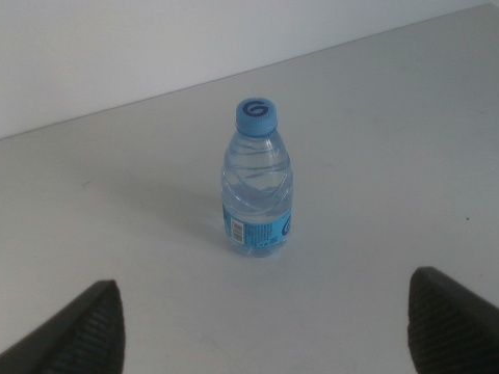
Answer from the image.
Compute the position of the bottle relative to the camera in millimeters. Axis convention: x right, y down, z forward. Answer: 2, -11, 383
